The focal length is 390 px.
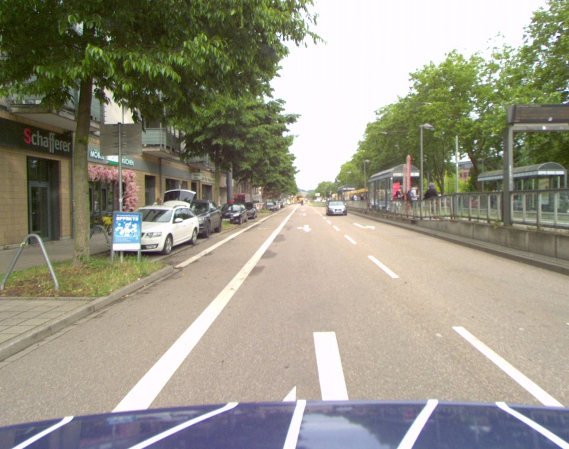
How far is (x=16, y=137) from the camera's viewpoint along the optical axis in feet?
39.8

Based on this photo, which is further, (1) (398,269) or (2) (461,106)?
(2) (461,106)

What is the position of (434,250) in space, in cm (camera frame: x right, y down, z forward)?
(453, 79, 1150)

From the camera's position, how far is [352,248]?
12867 mm

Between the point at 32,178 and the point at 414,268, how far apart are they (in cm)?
1469

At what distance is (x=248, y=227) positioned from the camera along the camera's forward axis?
24.9 meters

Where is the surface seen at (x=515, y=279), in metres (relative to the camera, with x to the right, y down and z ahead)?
(4.51, 1.05, 7.40)

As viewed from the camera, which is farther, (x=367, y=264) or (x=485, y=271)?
(x=367, y=264)

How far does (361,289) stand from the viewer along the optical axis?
7251mm

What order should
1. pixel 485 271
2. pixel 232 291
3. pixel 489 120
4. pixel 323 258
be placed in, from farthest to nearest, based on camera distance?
pixel 489 120 → pixel 323 258 → pixel 485 271 → pixel 232 291

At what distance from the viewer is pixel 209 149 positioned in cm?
2311

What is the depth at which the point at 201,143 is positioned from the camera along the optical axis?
24035 mm

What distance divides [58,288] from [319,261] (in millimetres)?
6114

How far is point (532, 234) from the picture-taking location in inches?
348

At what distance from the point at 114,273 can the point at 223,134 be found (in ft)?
59.3

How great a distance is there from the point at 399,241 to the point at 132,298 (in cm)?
1000

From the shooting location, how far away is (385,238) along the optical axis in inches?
609

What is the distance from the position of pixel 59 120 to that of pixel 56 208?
3.66 metres

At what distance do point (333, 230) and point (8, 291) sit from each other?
582 inches

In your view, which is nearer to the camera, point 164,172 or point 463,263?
point 463,263

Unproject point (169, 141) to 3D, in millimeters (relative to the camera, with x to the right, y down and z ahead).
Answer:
(-6509, -4757, 22263)

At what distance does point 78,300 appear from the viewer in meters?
6.77

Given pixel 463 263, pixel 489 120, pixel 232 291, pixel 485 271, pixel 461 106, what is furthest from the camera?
pixel 461 106
